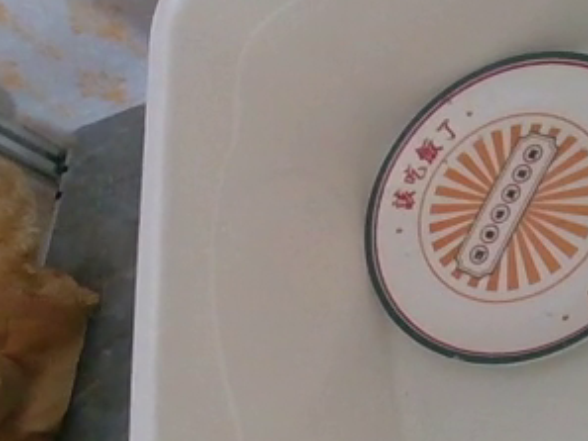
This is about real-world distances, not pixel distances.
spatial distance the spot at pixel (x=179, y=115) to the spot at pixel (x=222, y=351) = 11 centimetres
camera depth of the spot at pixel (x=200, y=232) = 34 centimetres
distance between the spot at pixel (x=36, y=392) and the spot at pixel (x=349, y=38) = 35 centimetres
